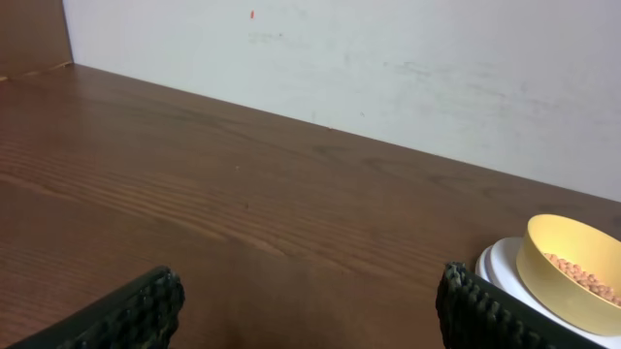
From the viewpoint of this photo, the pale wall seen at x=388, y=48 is 52.6 centimetres away.
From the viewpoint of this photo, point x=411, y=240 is 37.9 centimetres away.
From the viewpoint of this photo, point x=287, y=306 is 27.0 centimetres away.
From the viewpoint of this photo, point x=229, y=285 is 27.5 centimetres away.
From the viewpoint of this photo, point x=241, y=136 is 50.7 centimetres away.
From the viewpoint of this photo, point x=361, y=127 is 60.6 centimetres away.
